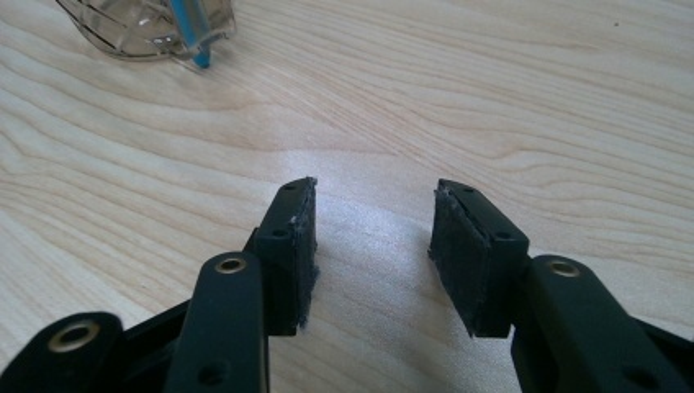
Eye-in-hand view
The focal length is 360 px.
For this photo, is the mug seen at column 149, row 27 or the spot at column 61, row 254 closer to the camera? It looks like the spot at column 61, row 254 is nearer.
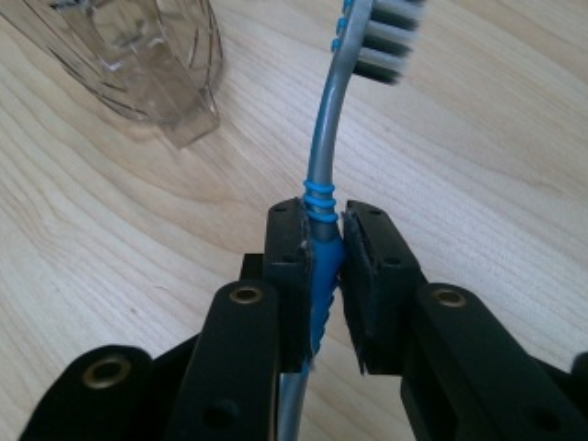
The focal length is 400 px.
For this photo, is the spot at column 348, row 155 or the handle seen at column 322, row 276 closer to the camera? It looks like the handle seen at column 322, row 276 is nearer.
